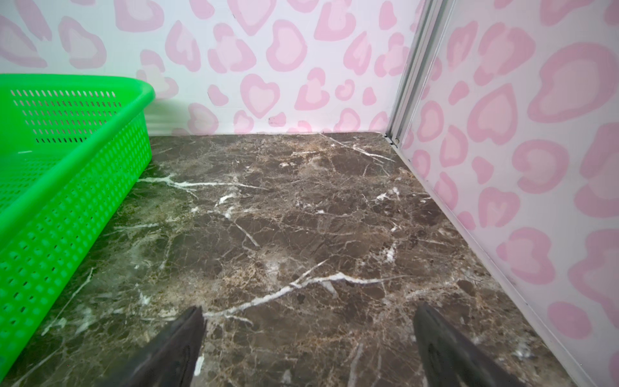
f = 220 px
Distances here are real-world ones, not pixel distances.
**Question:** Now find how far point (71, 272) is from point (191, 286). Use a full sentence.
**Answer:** Point (191, 286) and point (71, 272) are 4.3 inches apart.

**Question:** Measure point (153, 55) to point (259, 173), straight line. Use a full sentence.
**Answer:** The straight-line distance between point (153, 55) and point (259, 173) is 10.0 inches.

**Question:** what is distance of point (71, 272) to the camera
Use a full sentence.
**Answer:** Point (71, 272) is at a depth of 7.8 inches.

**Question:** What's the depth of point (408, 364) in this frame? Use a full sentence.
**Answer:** The camera sees point (408, 364) at a depth of 6.8 inches.

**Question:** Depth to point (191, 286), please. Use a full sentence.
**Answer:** From the lens, point (191, 286) is about 8.1 inches away.

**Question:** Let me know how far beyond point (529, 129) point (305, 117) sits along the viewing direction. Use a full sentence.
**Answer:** From the viewpoint, point (305, 117) is farther than point (529, 129) by approximately 7.6 inches.

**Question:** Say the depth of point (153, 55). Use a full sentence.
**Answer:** Point (153, 55) has a depth from the camera of 13.9 inches.

